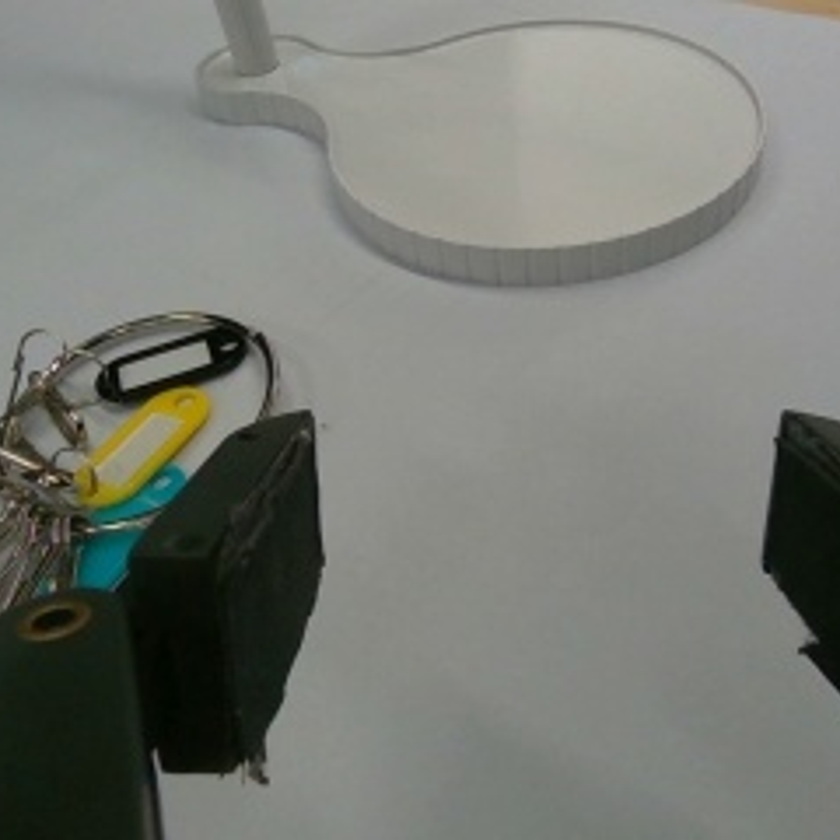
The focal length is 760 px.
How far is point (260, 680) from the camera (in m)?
0.076
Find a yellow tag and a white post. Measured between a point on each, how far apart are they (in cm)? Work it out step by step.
Yellow tag: at (155, 428), depth ≈ 22.6 cm
White post: at (253, 61), depth ≈ 34.1 cm
Offset in the image plane ≈ 16.4 cm
Depth offset = 34.1 - 22.6 = 11.5 cm
Total distance = √(offset in the image plane² + depth offset²) = √(16.4² + 11.5²) = 20.0 cm
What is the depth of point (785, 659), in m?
0.172
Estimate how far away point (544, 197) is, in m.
0.267
